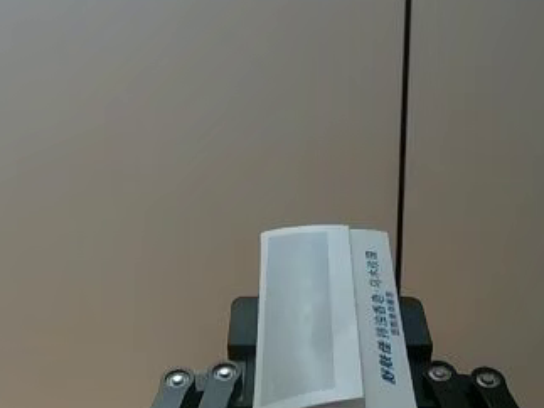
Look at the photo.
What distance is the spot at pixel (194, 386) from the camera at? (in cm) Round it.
15 cm.
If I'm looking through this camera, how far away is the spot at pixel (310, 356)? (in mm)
146 mm.
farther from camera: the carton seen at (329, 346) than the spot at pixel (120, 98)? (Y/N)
N.
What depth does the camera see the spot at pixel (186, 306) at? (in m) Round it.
0.44 m.
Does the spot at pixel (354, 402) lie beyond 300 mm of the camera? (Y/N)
N.
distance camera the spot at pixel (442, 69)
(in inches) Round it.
16 in.
